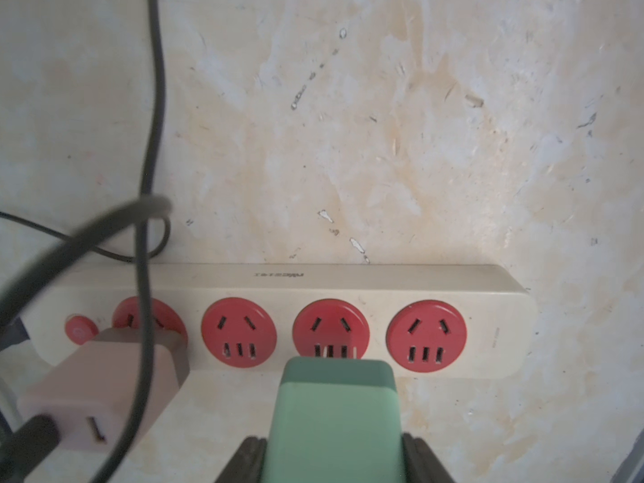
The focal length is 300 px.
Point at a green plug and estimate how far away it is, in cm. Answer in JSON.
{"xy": [333, 480], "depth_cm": 7.5}
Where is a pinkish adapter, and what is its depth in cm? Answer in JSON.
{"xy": [85, 394], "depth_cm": 10.9}
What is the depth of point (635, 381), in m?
0.180
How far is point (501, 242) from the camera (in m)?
0.152
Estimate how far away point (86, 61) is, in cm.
13.0
